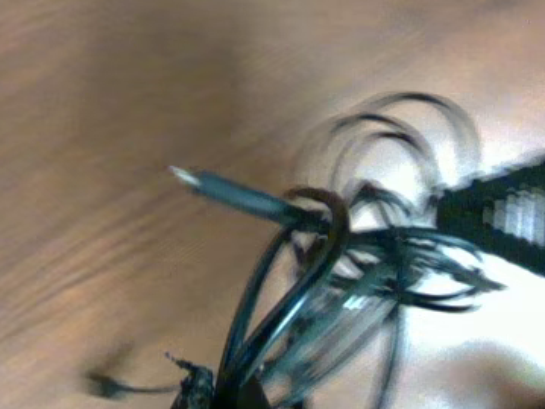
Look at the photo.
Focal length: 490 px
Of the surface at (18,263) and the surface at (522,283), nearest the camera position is the surface at (18,263).
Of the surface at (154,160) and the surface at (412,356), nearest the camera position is the surface at (154,160).
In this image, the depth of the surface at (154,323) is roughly 349 mm.
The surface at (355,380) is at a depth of 392 mm.
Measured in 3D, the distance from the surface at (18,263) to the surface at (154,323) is 102 mm.
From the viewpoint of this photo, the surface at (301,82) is 378 mm away.
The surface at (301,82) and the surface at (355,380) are 236 mm apart.
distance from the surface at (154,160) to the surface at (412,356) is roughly 257 mm
